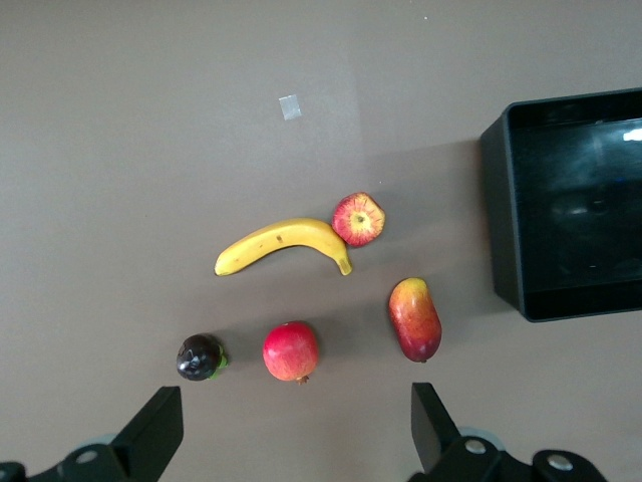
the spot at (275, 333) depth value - 54 cm.
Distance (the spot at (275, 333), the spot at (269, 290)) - 7 cm.
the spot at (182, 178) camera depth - 54 cm.
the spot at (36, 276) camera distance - 56 cm.
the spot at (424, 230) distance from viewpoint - 56 cm.
